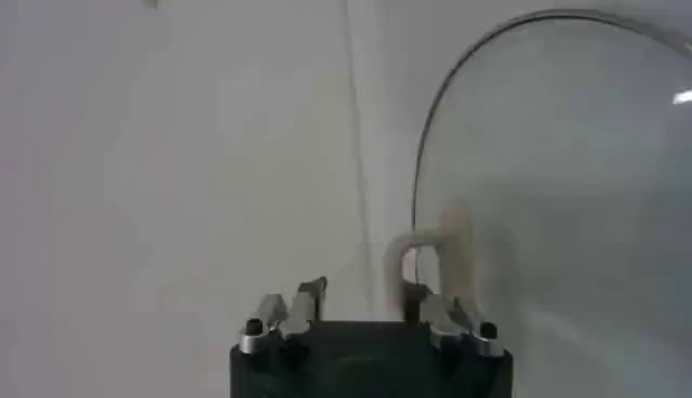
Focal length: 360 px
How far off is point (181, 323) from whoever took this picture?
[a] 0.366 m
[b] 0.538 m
b
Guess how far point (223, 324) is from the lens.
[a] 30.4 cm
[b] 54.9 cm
b
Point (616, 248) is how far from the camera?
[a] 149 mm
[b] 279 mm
a
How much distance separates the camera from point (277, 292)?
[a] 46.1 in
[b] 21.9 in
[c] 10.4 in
b
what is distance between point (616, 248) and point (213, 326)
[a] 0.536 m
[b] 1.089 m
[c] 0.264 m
a
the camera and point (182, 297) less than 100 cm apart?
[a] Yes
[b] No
a
